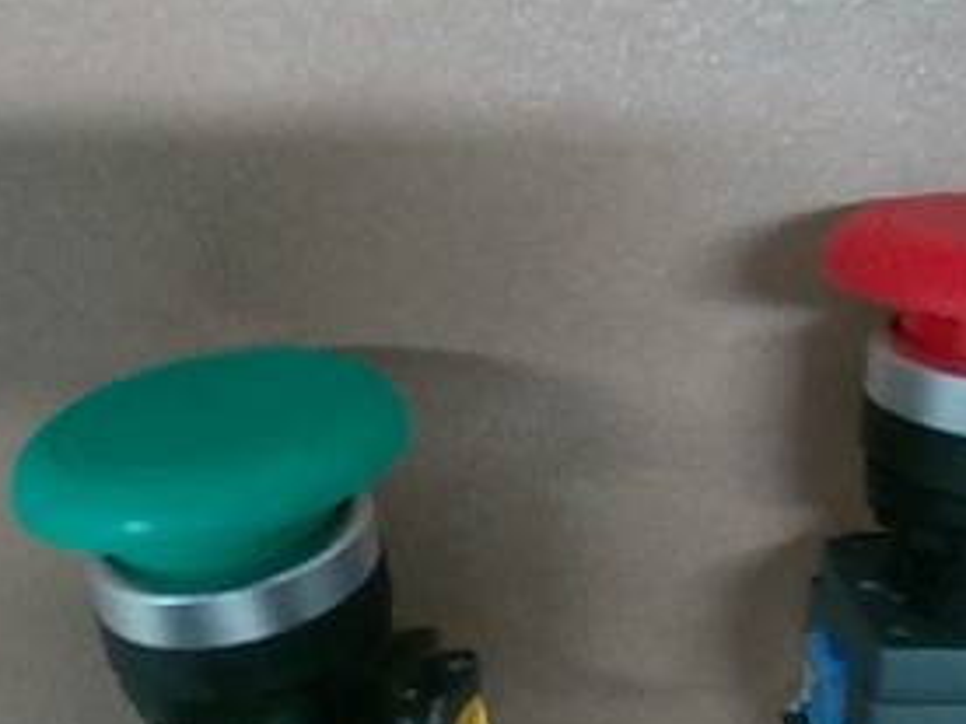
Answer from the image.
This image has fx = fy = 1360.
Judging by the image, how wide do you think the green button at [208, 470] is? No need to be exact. 4 centimetres
